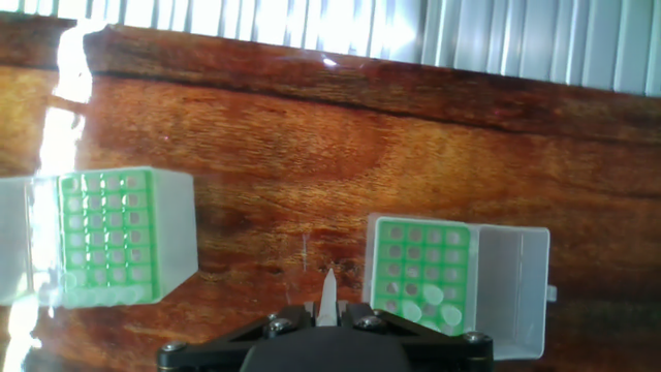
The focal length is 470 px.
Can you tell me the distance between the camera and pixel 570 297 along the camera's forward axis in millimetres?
569

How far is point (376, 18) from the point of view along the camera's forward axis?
22.39 inches

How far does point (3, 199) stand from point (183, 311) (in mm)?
225

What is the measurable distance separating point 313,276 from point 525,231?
0.249 m

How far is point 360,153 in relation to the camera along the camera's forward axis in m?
0.566

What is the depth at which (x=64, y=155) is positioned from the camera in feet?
1.838

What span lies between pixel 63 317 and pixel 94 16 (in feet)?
1.191

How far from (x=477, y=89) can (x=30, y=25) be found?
1.783 feet

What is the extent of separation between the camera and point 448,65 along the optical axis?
57.0cm

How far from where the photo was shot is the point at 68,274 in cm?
42.4

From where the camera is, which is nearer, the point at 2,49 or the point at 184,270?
the point at 184,270

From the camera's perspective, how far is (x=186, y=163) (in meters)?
0.563

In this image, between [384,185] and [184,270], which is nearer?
[184,270]

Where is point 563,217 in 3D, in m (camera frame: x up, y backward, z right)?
(-0.043, -0.569, 0.279)

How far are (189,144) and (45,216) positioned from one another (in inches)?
6.66

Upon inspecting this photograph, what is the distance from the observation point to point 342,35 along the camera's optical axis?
56.7 cm

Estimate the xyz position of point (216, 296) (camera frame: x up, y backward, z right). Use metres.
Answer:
(-0.138, -0.564, -0.141)

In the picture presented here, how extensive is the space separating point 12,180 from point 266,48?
0.308 m

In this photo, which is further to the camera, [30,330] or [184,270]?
[30,330]

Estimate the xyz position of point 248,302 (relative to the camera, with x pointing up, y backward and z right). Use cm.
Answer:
(-14.5, -56.4, -10.3)

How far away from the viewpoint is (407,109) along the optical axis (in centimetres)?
56.7
